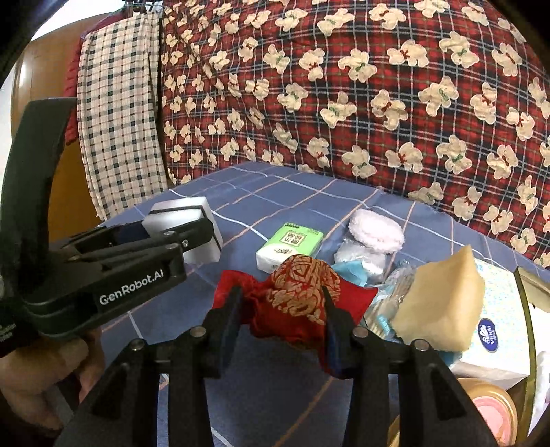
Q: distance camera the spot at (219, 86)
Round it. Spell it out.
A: Forty-nine centimetres.
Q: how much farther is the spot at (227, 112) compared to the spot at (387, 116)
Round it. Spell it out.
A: Twenty-seven centimetres.
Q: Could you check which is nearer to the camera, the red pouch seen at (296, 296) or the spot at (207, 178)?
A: The red pouch seen at (296, 296).
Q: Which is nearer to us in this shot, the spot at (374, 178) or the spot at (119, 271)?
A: The spot at (119, 271).
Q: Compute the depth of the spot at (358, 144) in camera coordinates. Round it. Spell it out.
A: Thirty-seven centimetres.
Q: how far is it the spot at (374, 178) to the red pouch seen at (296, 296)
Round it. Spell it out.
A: Thirty-eight centimetres.
